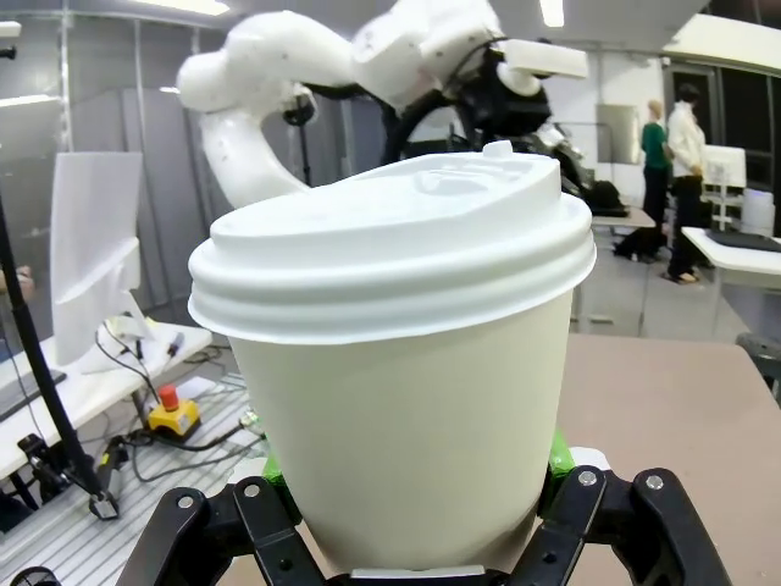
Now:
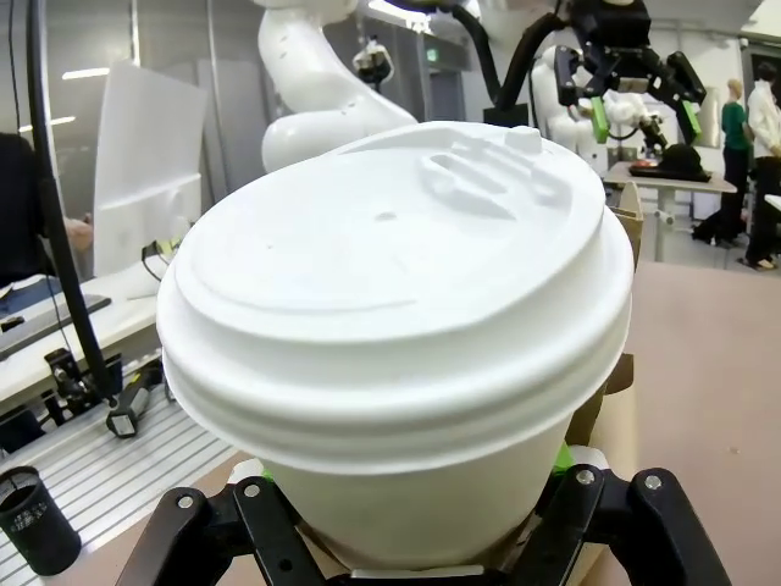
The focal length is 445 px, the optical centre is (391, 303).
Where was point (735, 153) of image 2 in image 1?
[655, 171]
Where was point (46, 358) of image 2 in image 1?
[20, 445]
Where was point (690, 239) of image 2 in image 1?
[611, 256]
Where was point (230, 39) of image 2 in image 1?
[156, 73]
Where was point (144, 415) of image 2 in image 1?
[121, 496]
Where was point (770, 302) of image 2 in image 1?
[677, 370]
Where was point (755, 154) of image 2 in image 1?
[675, 173]
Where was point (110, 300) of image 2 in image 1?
[65, 375]
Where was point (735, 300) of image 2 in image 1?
[644, 372]
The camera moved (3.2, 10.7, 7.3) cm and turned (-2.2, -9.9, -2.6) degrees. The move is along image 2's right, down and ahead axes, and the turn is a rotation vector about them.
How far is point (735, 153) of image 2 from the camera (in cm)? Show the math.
In image 1: (655, 171)
Lens distortion: too large to triangulate
Depth ≈ 300.3 cm
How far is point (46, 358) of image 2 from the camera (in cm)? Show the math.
In image 1: (20, 445)
Lens distortion: too large to triangulate
Depth ≈ 59.9 cm
